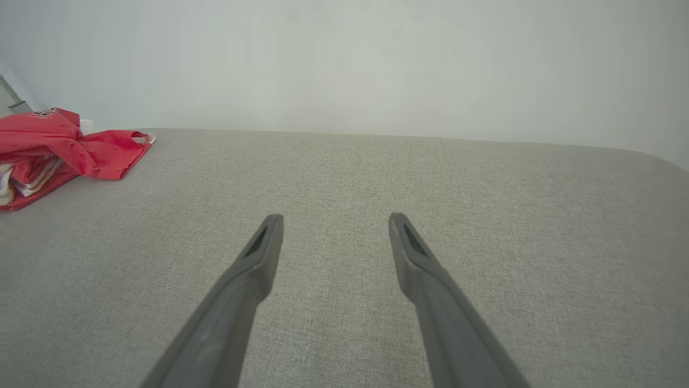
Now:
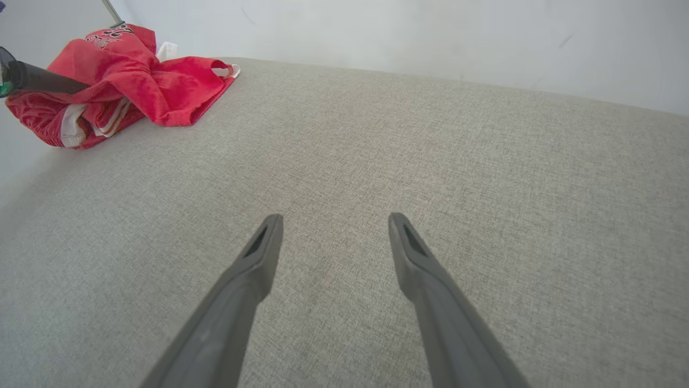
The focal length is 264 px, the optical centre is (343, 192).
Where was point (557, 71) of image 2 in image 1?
[382, 121]
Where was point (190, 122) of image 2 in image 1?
[120, 177]
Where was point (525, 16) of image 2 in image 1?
[355, 91]
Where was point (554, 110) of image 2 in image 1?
[363, 144]
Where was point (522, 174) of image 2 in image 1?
[338, 177]
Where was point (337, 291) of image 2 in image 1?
[236, 248]
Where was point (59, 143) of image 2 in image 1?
out of view
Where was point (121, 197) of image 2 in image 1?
[67, 235]
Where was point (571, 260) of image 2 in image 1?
[354, 209]
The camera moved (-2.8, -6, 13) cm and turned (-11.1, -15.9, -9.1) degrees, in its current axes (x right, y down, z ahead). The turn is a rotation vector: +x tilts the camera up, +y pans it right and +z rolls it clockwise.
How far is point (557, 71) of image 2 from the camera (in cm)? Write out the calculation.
In image 1: (382, 121)
Lens distortion: too large to triangulate
Estimated depth ≈ 33.1 cm
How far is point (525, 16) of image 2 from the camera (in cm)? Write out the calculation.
In image 1: (355, 91)
Lens distortion: too large to triangulate
Estimated depth ≈ 31.1 cm
